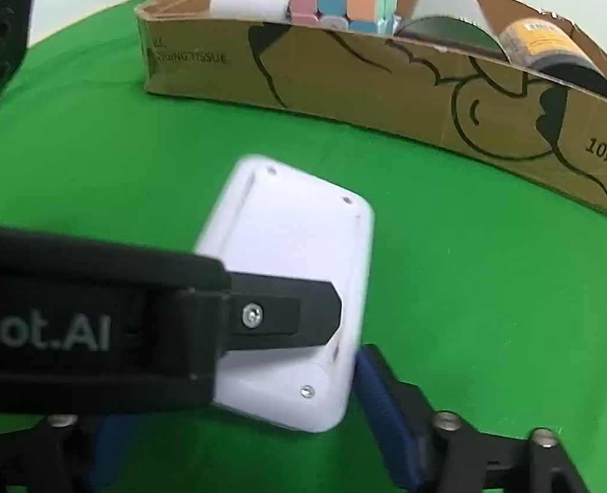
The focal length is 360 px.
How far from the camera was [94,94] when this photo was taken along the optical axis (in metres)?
0.29

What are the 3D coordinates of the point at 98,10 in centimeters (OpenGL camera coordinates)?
(-52.0, 64.1, -69.0)

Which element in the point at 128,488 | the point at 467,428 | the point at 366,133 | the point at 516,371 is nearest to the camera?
the point at 467,428

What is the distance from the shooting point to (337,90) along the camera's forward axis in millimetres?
212

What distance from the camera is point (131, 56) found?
1.195ft

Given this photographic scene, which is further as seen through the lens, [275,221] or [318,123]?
[318,123]

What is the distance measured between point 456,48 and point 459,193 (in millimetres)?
84

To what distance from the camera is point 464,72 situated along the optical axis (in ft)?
0.55

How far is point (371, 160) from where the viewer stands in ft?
0.70

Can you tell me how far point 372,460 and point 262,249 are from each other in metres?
0.09

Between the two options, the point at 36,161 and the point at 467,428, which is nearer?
the point at 467,428

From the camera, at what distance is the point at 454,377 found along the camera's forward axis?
12.8 centimetres

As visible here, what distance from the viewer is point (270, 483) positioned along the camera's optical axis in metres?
0.10

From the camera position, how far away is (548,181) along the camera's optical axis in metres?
0.19

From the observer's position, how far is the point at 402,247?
0.557 feet

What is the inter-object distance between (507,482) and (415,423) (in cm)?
3.1

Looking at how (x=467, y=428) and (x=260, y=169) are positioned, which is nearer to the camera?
(x=467, y=428)

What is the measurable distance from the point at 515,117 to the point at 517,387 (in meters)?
0.14

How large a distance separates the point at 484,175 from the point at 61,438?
0.24 metres

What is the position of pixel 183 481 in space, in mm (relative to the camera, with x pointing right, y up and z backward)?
(-39, -83, -101)

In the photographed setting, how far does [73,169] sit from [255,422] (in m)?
0.21

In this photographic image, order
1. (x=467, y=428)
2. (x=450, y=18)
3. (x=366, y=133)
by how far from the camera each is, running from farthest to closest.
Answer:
(x=366, y=133) > (x=450, y=18) > (x=467, y=428)

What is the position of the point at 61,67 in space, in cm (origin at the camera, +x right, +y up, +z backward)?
(-33.2, 26.1, -37.8)
